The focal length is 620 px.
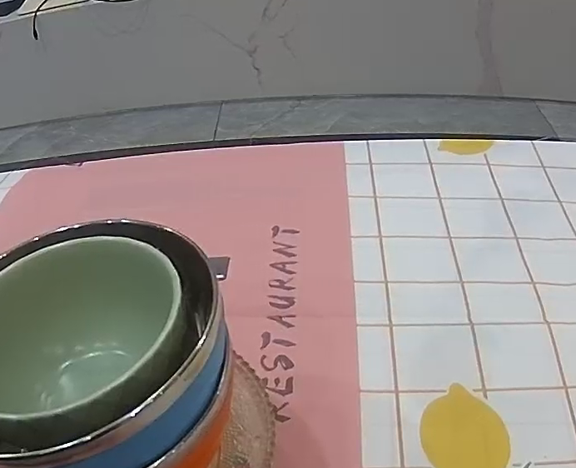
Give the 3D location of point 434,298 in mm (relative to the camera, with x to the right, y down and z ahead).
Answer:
(93, 39, 387)

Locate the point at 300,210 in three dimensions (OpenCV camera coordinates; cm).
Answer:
(0.9, -1.8, 47.0)

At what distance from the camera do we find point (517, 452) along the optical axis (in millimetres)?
296

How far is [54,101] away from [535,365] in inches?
57.47

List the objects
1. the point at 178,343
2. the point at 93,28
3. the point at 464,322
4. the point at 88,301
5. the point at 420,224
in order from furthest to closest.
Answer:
the point at 93,28 > the point at 420,224 > the point at 464,322 > the point at 88,301 > the point at 178,343

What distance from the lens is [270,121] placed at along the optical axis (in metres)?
1.455

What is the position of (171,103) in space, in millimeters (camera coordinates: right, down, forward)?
(-287, -336, 1545)

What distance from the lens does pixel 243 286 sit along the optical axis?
1.326 feet

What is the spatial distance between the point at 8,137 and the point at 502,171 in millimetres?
1386

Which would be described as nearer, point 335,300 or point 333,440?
point 333,440

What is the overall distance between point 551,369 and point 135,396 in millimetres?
251

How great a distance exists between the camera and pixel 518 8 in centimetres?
137.4

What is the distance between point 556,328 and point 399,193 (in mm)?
168

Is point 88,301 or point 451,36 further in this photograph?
point 451,36

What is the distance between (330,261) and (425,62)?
1184 mm

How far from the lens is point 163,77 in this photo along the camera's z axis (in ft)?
4.912

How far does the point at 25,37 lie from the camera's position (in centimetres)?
141.4

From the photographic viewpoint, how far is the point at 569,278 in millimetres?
397

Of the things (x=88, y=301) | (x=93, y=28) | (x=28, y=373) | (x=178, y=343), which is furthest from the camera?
(x=93, y=28)

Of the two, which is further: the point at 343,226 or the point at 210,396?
the point at 343,226

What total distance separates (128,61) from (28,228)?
3.585 feet

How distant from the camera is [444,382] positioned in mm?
334

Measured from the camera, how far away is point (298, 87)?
4.997 feet
